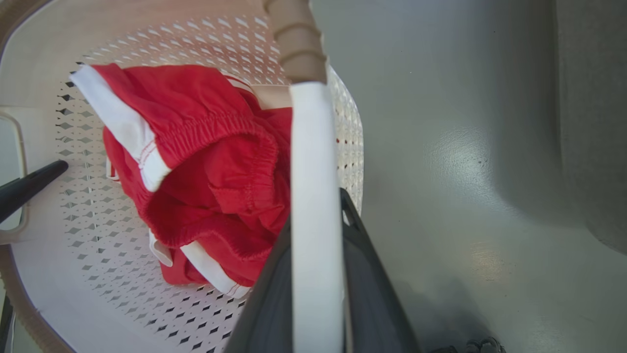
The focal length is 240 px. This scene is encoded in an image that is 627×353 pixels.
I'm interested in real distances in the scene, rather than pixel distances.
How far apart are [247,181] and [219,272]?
0.271 ft

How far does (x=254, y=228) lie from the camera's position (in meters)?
0.17

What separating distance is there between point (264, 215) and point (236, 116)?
0.07 metres

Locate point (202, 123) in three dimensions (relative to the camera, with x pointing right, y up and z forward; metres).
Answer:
(-0.062, 0.029, 0.132)

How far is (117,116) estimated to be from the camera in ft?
0.38

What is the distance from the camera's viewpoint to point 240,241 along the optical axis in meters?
0.17

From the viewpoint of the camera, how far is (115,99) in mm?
118

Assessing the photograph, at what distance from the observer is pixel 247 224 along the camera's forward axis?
0.567ft

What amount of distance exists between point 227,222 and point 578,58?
0.970 ft

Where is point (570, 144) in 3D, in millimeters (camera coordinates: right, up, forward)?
(205, 26, 181)

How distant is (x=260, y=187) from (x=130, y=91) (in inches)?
3.42

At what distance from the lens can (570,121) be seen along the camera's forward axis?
182 millimetres

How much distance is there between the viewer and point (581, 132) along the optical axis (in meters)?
0.17

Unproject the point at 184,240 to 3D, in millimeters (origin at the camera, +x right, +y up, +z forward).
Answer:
(-91, -45, 168)

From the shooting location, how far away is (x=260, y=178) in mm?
154

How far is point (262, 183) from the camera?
0.507ft
